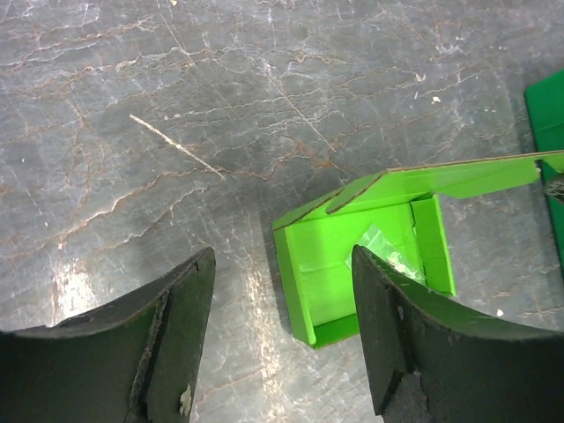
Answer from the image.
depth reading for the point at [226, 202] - 9.0 in
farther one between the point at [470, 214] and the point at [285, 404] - the point at [470, 214]
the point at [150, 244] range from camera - 8.2 in
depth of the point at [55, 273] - 7.4 in
